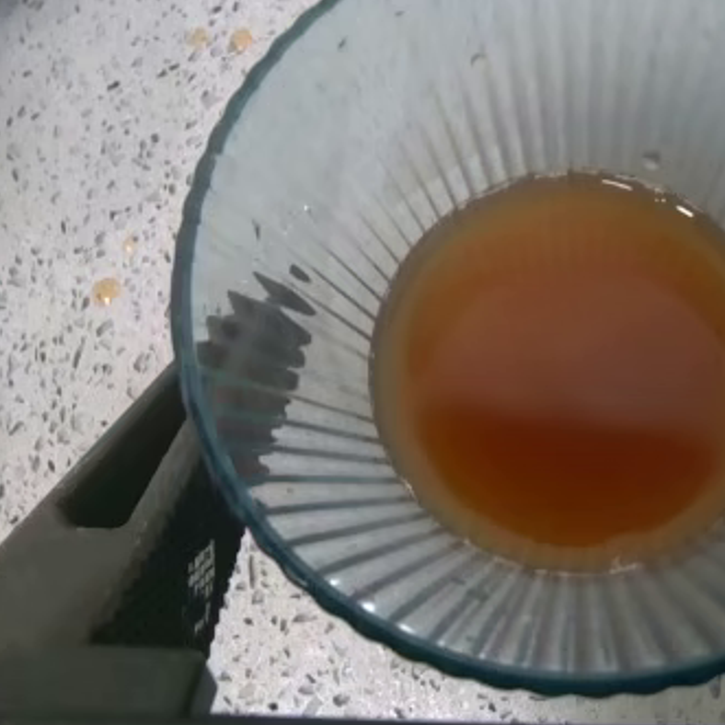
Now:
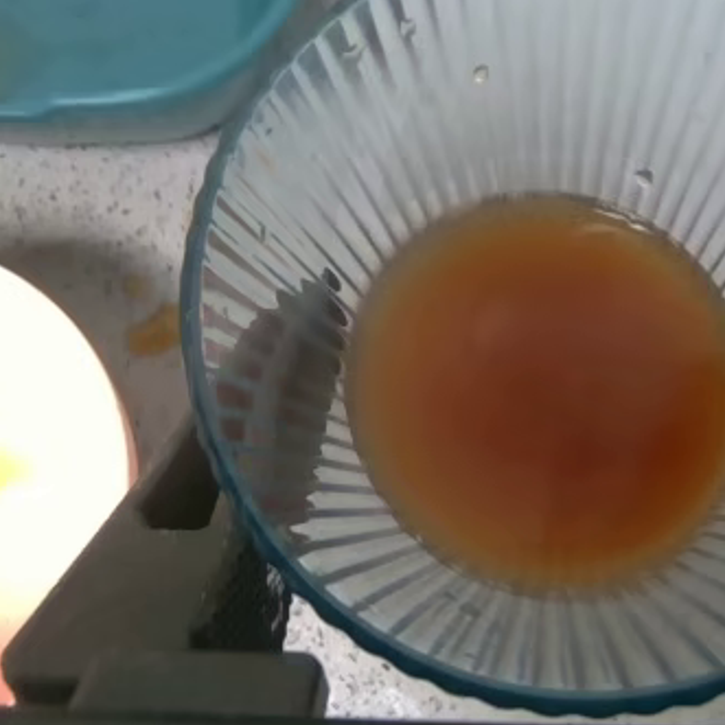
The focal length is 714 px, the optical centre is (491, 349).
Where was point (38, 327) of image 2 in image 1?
out of view
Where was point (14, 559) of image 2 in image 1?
out of view
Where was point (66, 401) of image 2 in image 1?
out of view
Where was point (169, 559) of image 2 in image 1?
on the gripper
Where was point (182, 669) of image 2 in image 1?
on the gripper
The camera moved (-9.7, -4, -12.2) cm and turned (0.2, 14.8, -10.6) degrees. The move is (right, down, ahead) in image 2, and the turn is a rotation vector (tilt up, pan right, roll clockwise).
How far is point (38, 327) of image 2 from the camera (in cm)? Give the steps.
In image 1: out of view, so can't triangulate
Estimated depth ~ 21.5 cm
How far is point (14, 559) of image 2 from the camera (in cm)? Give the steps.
In image 1: out of view, so can't triangulate
Estimated depth ~ 24.2 cm
